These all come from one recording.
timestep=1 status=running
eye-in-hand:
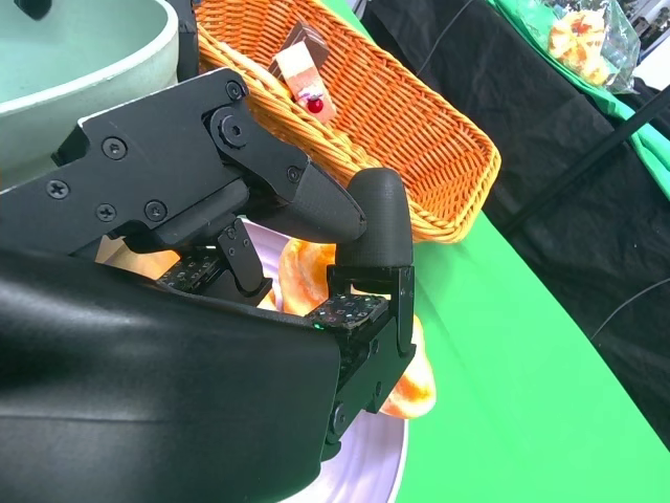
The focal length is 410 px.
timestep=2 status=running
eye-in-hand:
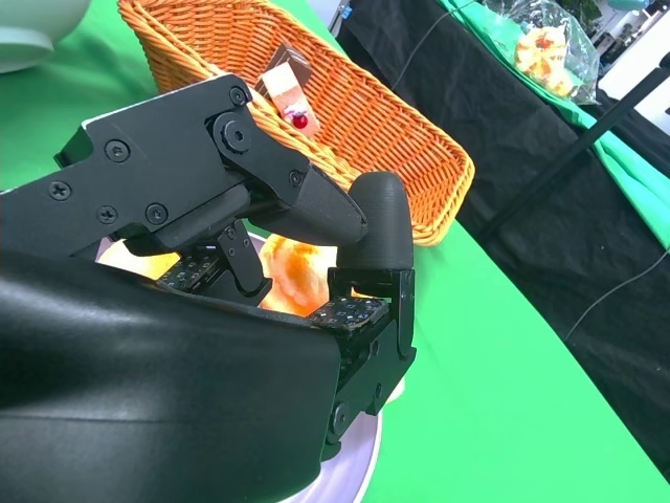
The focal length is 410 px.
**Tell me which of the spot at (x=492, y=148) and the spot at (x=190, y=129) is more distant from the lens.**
The spot at (x=492, y=148).

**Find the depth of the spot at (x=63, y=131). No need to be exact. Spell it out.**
Three hundred one millimetres.

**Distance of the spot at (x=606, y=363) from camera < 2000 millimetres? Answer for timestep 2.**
Yes.

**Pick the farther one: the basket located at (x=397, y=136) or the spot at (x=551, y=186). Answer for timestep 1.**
The spot at (x=551, y=186).

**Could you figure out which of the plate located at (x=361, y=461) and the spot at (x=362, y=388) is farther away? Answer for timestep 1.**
The plate located at (x=361, y=461).

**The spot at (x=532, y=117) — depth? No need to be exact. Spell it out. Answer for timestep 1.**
Eight hundred nine millimetres.

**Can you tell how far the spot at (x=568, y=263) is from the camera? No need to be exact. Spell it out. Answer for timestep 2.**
Seven hundred sixty-two millimetres.

